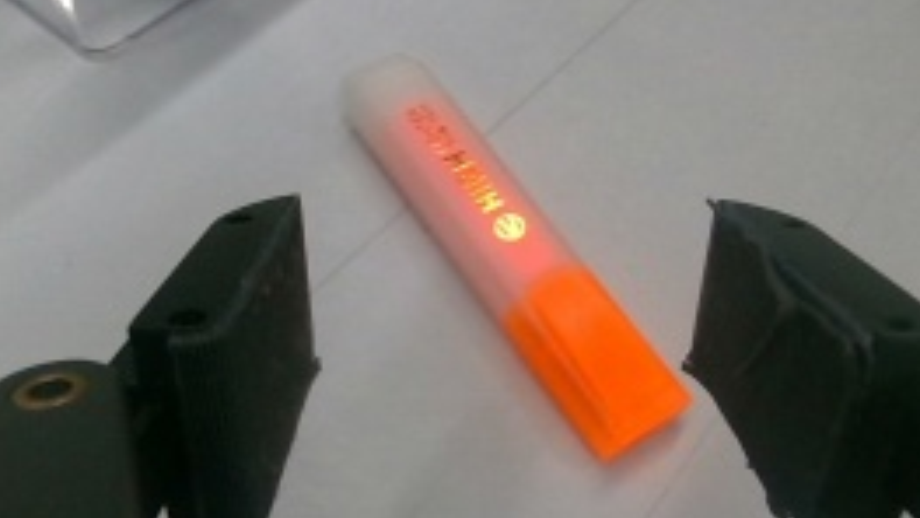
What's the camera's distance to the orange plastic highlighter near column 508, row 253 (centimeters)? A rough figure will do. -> About 18 centimeters
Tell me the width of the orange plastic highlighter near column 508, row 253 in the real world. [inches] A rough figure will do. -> About 1 inch
